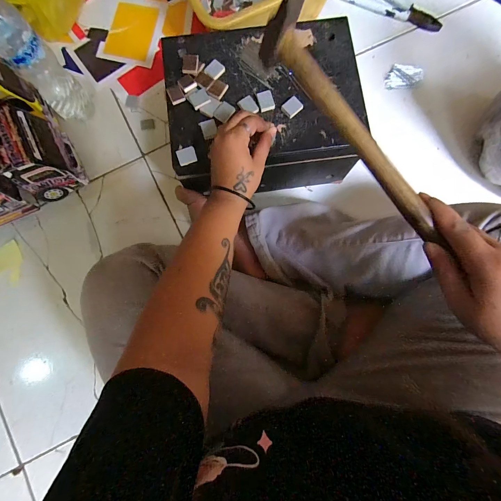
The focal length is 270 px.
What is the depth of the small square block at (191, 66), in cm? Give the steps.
Opposite edges: (190, 54), (190, 75)
Actual size: about 2.9 cm
Apparent size = 75 - 54 = 21 px
Distance = focal length * actual size / apparent size = 270 * 2.9 / 21 = 37.3 cm
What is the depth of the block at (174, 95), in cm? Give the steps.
Opposite edges: (171, 86), (179, 103)
Actual size: about 2.7 cm
Apparent size = sqrt((179 - 171)^2 + (103 - 86)^2) = 19 px
Distance = focal length * actual size / apparent size = 270 * 2.7 / 19 = 38.4 cm
